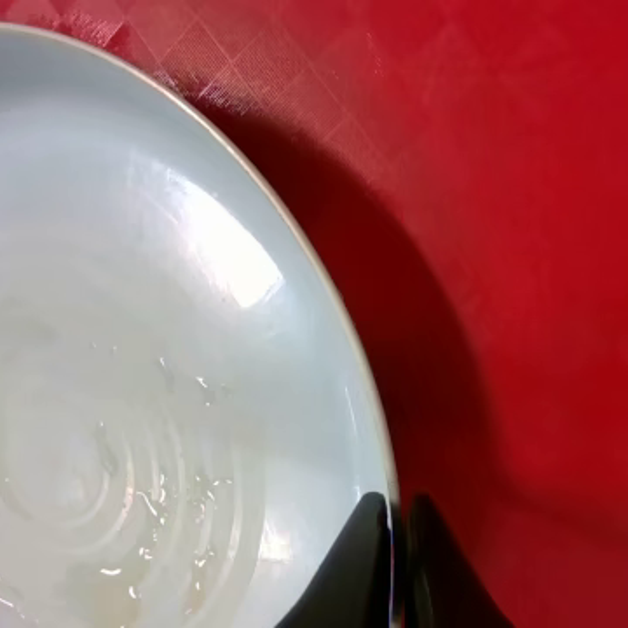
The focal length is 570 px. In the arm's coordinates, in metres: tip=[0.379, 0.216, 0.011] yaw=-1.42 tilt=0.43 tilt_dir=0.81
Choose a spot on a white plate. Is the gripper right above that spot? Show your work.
White plate: pixel (116, 433)
Where the gripper would land: (420, 479)
Gap right in the image ≈ -0.067 m
Gap up in the image ≈ 0.004 m
Image right, in the arm's axes = (cos(yaw), sin(yaw)) = (cos(-1.42), sin(-1.42)) = (0.150, -0.989)
Image up, in the arm's axes = (-sin(yaw), cos(yaw)) = (0.989, 0.150)
Move = gap right × image right + gap up × image up = -0.067 × (0.150, -0.989) + 0.004 × (0.989, 0.150) = (-0.006, 0.067) m
New position = tip + move = (0.379, 0.216) + (-0.006, 0.067) = (0.373, 0.283) m
Length of the move = √((-0.006)² + 0.067²) = 0.067 m
Lined up (within 0.02 m)? 0.067 ≥ 0.02, so no
